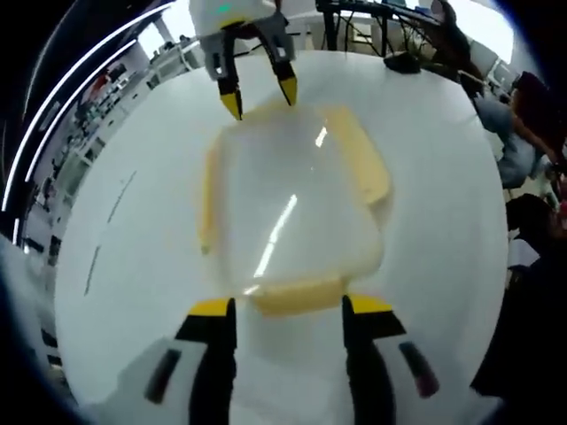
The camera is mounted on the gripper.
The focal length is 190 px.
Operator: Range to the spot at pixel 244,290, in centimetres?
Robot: I'd say 14.4 centimetres.
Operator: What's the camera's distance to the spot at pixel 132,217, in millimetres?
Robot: 244 millimetres or so.
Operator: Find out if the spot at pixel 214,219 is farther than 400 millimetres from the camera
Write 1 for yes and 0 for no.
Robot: 0
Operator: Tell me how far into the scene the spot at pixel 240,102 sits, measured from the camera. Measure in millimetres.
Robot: It's roughly 231 millimetres from the lens.
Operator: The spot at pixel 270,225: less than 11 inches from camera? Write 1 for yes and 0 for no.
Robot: 1
